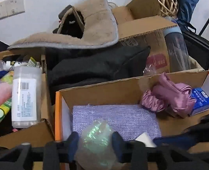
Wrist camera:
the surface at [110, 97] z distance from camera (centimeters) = 23.8
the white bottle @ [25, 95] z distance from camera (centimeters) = 16.7
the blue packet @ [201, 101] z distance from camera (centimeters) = 25.5
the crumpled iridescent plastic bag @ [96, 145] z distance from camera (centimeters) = 13.5
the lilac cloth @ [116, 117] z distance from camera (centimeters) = 20.6
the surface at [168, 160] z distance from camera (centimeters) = 6.8
